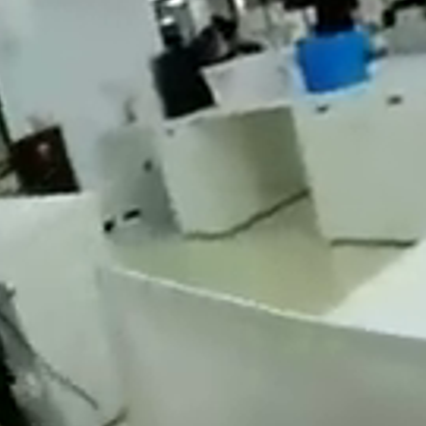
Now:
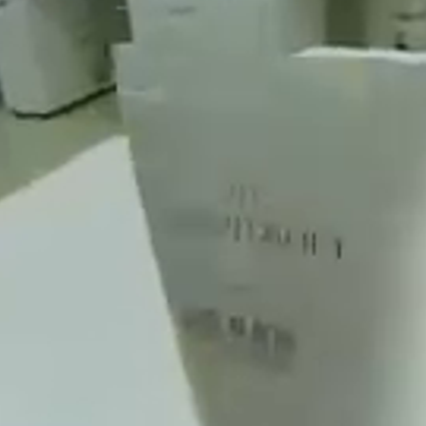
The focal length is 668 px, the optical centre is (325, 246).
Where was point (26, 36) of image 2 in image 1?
[197, 160]
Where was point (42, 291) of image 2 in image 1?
out of view
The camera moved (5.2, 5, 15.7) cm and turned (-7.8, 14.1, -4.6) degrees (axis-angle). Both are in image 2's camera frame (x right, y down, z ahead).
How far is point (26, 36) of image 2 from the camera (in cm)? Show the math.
Match in image 1: (197, 160)
Lens distortion: too large to triangulate
Estimated depth ≈ 316.1 cm
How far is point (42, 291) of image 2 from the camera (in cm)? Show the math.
Match in image 1: out of view, so can't triangulate
Estimated depth ≈ 39.7 cm
